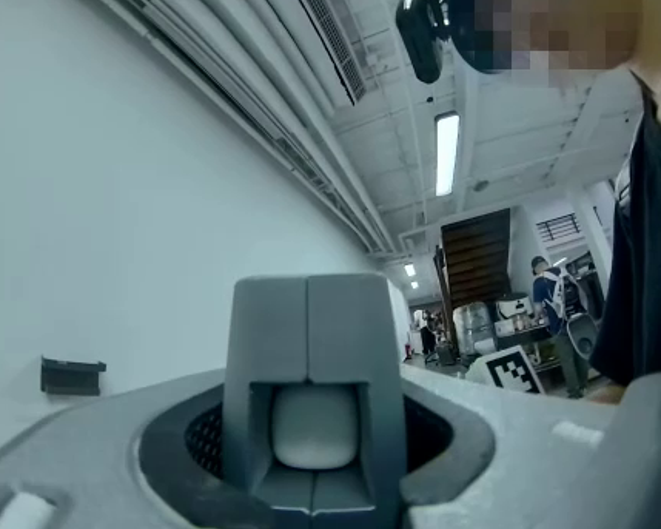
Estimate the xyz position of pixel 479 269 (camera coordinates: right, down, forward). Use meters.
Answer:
(2.942, 0.124, 4.189)

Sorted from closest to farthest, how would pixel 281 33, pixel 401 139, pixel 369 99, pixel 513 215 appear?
1. pixel 281 33
2. pixel 369 99
3. pixel 401 139
4. pixel 513 215

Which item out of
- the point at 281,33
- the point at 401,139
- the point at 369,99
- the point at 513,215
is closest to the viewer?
the point at 281,33

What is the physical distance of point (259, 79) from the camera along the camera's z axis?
1.066 meters

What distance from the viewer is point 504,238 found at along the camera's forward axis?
3659mm

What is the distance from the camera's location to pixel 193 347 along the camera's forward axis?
2.686 ft

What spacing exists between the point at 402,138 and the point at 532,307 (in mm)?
3340

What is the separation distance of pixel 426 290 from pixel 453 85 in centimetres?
456.9

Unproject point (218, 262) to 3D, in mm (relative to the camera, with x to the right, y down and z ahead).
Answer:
(-534, -3, 1038)

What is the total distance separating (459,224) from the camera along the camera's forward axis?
12.027ft

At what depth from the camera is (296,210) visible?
6.326 ft

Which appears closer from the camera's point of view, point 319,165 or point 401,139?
point 319,165

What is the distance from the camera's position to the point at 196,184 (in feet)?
3.240

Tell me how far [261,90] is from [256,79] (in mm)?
73

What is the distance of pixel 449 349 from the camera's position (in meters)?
4.261

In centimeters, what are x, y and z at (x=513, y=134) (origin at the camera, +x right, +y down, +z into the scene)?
(204.0, -138.0, 197.5)

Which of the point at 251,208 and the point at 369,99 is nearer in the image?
the point at 251,208

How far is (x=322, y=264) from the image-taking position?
7.156 feet

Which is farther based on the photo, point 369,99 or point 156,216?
point 369,99

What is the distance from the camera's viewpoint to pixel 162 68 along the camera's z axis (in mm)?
804

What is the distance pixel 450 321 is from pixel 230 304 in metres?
4.486

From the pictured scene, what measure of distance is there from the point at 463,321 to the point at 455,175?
2.594 metres

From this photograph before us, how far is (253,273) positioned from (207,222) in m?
0.383
